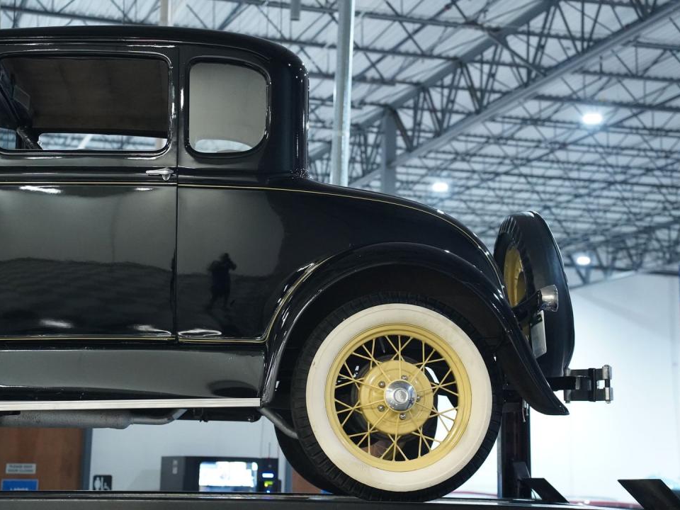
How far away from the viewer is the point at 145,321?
8.88 feet

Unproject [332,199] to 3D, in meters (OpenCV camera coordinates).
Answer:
(-0.03, -0.19, 2.83)

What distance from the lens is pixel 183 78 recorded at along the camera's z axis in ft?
9.28

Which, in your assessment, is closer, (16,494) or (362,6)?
(16,494)

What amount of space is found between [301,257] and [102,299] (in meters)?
0.65

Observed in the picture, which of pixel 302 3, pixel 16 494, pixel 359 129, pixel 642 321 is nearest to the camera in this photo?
pixel 16 494

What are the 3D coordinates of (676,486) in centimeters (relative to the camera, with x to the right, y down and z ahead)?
(487, 335, 1251)

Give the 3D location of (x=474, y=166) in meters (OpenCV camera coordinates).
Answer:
(3.03, -1.98, 19.26)

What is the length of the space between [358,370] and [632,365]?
70.2 feet

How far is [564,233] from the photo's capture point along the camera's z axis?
23.9 meters

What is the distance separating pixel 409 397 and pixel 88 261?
1.11 m

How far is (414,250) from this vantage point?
2733mm

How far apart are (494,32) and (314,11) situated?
3.15 metres

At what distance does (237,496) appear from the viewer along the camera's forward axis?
2.67 meters

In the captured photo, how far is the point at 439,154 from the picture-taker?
18326mm

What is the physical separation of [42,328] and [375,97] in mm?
12639

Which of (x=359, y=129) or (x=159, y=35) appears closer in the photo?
(x=159, y=35)

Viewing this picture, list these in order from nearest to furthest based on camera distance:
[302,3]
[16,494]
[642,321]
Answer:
[16,494], [302,3], [642,321]

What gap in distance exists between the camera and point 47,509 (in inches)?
96.2

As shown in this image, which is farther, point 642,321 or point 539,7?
point 642,321

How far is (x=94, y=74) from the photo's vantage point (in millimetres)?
2956

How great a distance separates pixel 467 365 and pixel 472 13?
10.7 m

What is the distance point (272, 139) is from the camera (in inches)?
114
